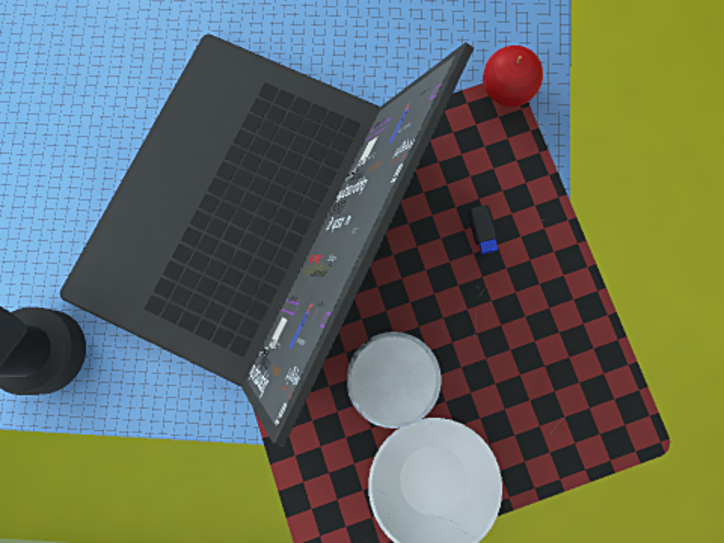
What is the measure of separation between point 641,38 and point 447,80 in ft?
4.158

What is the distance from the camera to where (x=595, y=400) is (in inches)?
22.56

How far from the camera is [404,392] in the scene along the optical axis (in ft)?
1.493

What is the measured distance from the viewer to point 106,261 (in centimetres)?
61.7

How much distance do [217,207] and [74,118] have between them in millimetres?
194

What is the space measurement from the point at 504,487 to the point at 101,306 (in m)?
0.428

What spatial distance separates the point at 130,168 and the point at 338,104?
0.224 metres

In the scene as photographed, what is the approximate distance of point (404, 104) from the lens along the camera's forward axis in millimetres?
523

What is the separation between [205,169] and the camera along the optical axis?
24.65 inches

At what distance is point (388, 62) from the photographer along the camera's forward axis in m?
0.647

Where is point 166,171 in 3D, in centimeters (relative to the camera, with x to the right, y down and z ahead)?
(-20.0, -10.3, 62.9)

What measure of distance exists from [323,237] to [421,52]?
241mm

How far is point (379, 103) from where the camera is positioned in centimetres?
64.0

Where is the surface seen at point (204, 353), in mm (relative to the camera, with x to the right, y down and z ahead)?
(-152, 80, 594)

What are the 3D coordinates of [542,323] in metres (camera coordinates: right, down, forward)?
(0.178, 0.051, 0.589)

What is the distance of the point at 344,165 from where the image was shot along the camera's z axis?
0.617 m

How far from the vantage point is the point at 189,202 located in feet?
2.038
